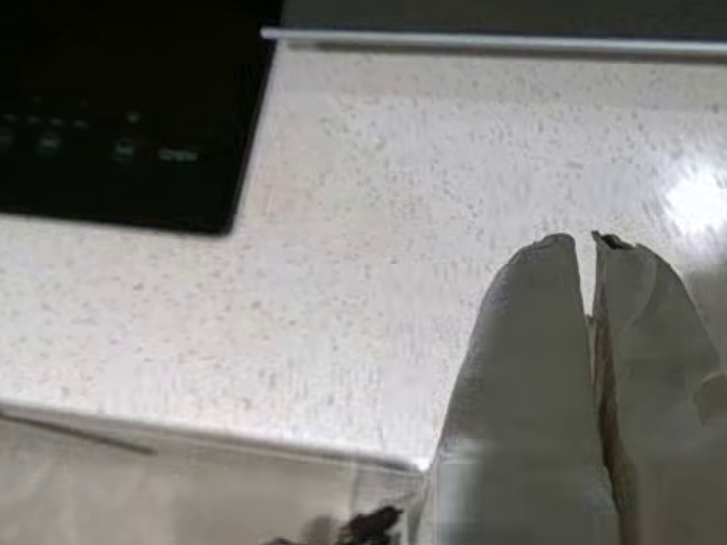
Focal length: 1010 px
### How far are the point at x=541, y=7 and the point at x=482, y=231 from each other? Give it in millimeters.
108 mm.

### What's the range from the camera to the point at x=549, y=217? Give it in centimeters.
47.7 cm.

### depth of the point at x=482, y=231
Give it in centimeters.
48.7 cm.

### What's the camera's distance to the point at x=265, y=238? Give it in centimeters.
52.7 cm.

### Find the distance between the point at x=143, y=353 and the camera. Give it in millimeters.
533 mm.

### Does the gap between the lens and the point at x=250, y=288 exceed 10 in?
Yes.

